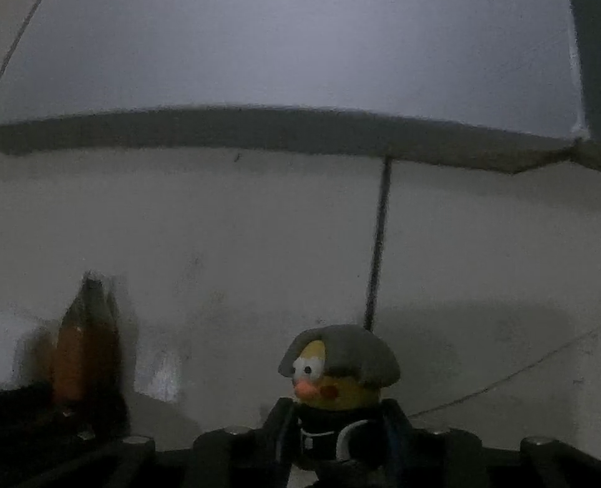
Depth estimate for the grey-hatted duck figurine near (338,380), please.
It's about 12.1 cm away.
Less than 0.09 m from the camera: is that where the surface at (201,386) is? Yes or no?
No.
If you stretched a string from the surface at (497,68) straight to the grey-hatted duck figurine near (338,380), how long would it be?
Around 15.6 cm, point to point.
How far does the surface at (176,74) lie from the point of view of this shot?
Somewhere near 22.7 cm.
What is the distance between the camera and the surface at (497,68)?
It's 18.8 cm away.
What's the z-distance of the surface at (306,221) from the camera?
Around 21.4 cm.
